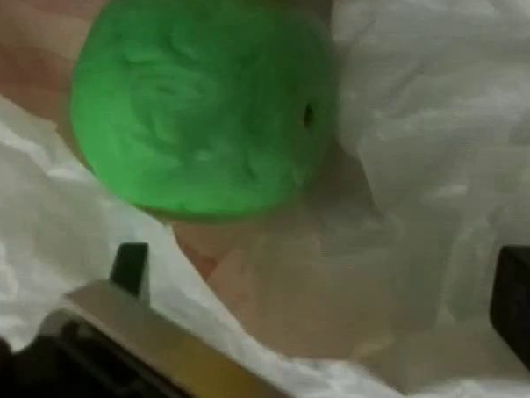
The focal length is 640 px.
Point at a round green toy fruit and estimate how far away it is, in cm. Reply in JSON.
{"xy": [204, 73], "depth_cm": 16.1}
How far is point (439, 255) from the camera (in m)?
0.185
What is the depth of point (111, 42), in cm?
16.9
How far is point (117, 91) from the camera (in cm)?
16.5
